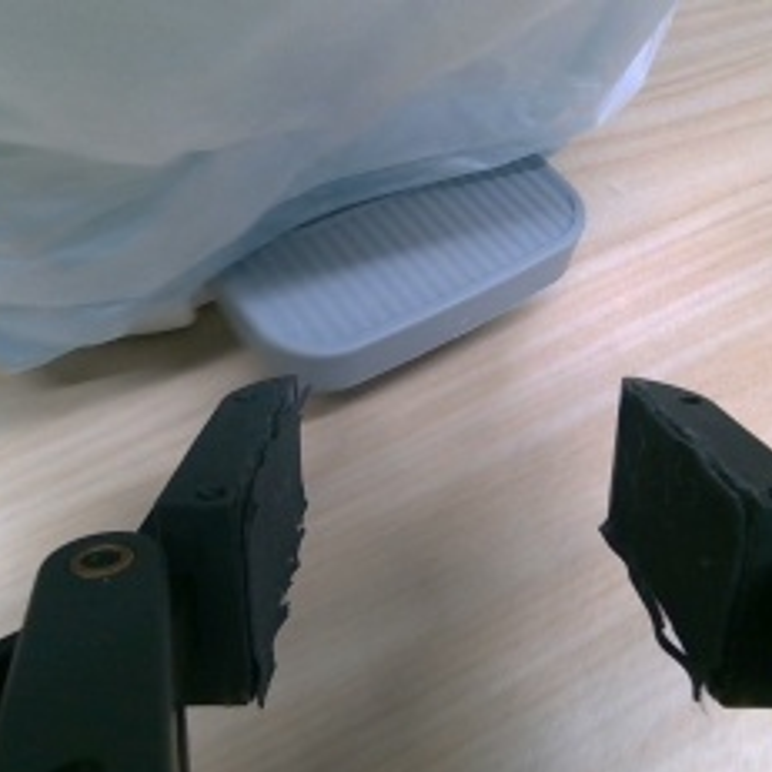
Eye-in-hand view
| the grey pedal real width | 3 centimetres |
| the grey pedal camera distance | 12 centimetres |
